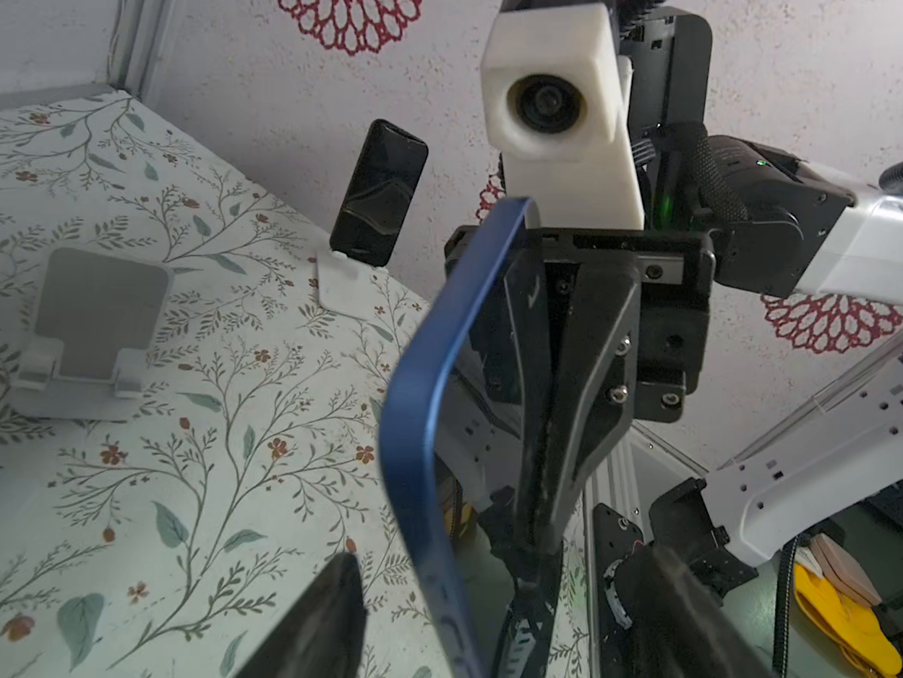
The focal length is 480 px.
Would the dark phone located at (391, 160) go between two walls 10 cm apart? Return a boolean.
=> True
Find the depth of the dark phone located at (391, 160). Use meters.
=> 0.532 m.
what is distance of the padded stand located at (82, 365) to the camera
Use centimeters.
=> 32.6 cm.
